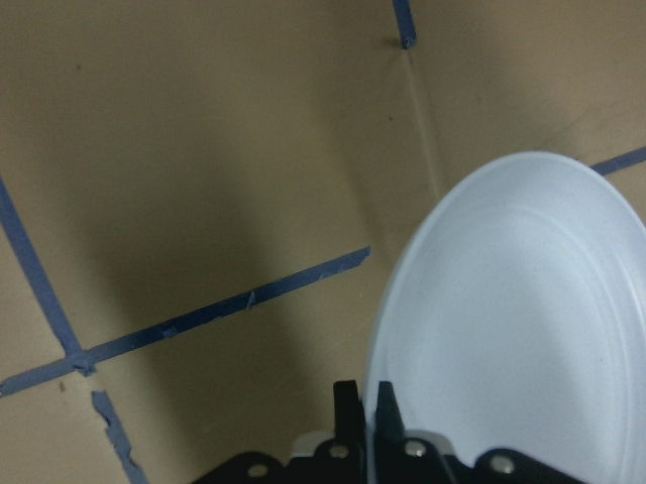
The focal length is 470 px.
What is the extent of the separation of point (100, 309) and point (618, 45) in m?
0.370

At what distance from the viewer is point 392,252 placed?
0.301 meters

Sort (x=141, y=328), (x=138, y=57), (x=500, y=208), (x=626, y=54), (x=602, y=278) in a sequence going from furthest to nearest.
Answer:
1. (x=626, y=54)
2. (x=141, y=328)
3. (x=138, y=57)
4. (x=602, y=278)
5. (x=500, y=208)

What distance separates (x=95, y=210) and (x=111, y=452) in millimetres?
151

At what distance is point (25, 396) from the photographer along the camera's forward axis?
272 mm

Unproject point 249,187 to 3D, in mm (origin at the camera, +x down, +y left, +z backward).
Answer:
(-34, 45, -275)

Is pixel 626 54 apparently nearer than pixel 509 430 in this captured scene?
No

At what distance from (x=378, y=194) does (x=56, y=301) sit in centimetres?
19.8

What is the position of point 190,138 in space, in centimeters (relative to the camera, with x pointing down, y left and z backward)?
(-5.9, 7.6, -26.4)

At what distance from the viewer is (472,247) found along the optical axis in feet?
0.659

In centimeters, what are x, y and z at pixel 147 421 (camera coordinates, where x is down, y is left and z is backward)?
(11.1, 11.1, -29.1)

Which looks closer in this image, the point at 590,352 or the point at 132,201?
the point at 590,352

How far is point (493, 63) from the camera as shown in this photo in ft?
0.961

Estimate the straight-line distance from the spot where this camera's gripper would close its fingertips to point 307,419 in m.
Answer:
0.167

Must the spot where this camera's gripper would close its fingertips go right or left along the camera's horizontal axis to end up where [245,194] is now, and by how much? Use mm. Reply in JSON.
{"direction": "left", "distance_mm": 60}

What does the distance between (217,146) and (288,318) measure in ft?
0.371

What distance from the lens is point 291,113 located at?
0.893 feet

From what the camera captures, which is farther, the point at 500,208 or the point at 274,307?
the point at 274,307

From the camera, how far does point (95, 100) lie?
0.820 ft

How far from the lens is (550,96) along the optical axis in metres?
0.307

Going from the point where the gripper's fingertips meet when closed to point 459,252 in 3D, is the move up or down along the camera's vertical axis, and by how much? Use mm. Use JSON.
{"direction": "up", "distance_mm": 54}

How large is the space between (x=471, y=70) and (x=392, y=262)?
13.0 cm

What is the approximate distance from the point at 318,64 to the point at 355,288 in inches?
5.45

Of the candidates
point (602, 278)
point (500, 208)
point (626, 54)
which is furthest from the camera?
point (626, 54)

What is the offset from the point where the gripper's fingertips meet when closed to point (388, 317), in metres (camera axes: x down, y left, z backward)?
(-0.029, -0.012, -0.022)

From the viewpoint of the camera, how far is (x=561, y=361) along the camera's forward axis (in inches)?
8.55

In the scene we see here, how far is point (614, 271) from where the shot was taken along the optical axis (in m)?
0.220
